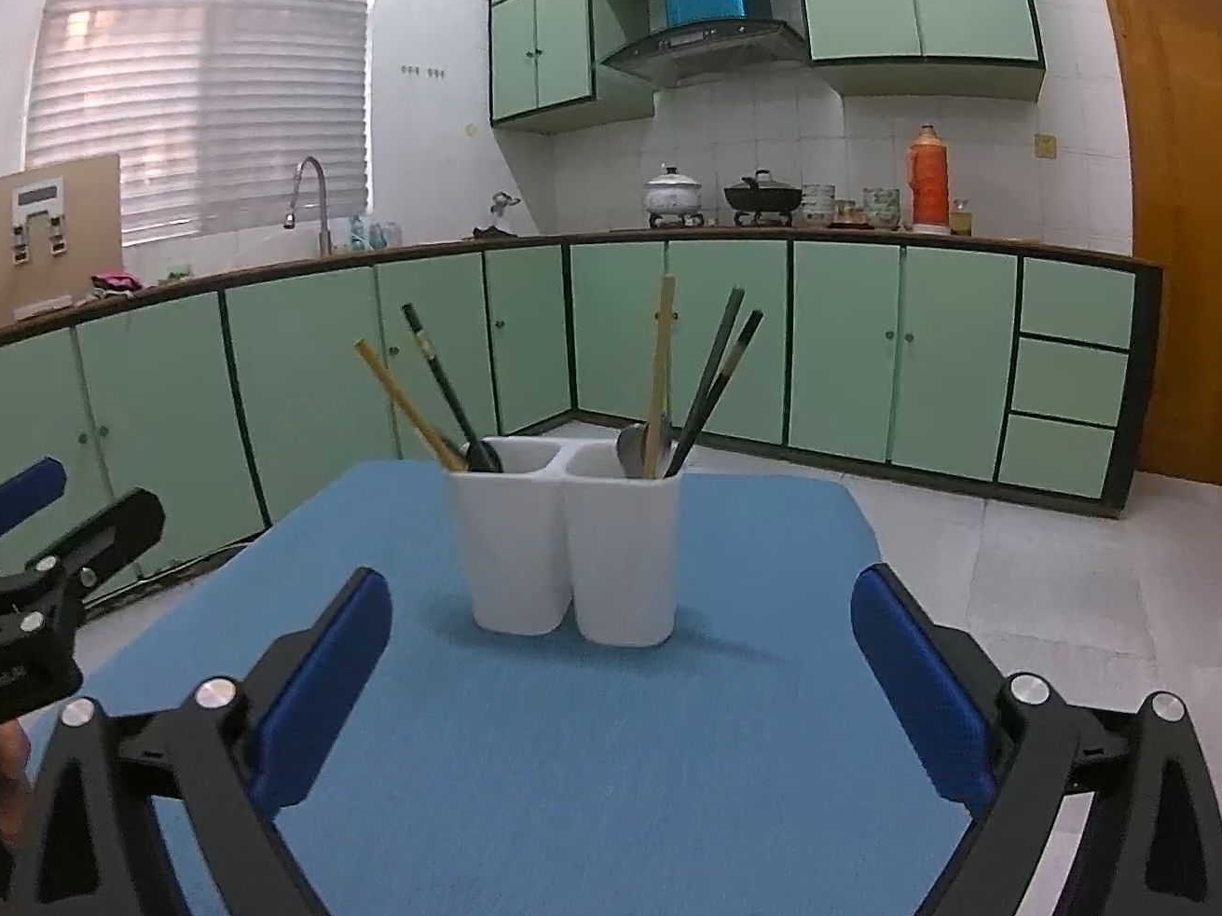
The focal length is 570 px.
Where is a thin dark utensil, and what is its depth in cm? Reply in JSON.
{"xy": [706, 409], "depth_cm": 32.5}
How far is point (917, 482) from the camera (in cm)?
168.7
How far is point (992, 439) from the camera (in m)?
1.50
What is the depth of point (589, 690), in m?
0.32
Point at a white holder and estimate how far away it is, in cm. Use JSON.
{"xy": [623, 523], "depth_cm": 33.2}
